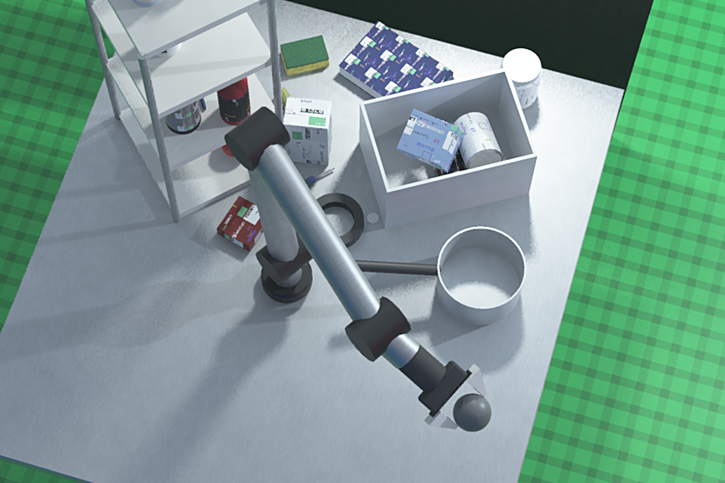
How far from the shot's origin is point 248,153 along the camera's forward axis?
9.685 feet

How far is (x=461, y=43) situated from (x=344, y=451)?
3.782 ft

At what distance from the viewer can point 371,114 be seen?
3490mm

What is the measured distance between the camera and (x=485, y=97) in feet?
11.672

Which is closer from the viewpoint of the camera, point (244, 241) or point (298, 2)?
point (244, 241)

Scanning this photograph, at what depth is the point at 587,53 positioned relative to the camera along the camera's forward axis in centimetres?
394.7

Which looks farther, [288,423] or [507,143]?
[507,143]

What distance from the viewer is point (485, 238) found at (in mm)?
3460

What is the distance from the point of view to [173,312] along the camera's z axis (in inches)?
135.74

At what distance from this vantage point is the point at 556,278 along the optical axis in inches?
137.14

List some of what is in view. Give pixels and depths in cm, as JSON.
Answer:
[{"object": "box", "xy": [308, 130], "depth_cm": 344.3}]

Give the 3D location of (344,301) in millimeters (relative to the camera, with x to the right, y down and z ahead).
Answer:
(-30, 101, 2971)

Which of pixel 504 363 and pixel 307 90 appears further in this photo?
pixel 307 90

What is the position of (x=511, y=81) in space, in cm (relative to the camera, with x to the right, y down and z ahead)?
(29.2, -31.4, 346.5)

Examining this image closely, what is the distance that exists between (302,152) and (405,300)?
366 millimetres

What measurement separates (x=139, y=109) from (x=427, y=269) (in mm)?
626

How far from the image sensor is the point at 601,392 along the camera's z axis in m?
4.037

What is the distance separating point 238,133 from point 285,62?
699mm
